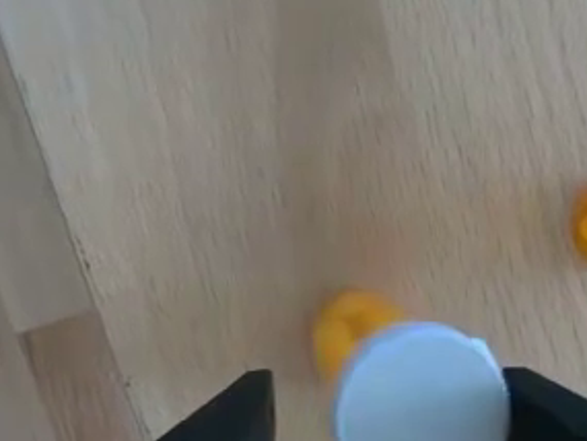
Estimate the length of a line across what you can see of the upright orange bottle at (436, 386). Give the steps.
Actual size ≈ 2.4 cm
Edges: (332, 411), (501, 372)
Size in pixels = √((501 - 332)² + (411 - 372)²) = 173 px
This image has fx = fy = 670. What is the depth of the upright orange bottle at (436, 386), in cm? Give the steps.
Depth = focal length · actual size / size in pixels = 670 · 2.4 / 173 = 9.3 cm
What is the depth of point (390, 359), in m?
0.091
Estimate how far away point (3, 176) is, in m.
0.281
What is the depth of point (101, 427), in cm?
29.9
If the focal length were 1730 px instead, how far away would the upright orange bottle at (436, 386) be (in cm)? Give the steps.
Depth = focal length · actual size / size in pixels = 1730 · 2.4 / 173 = 24.0 cm
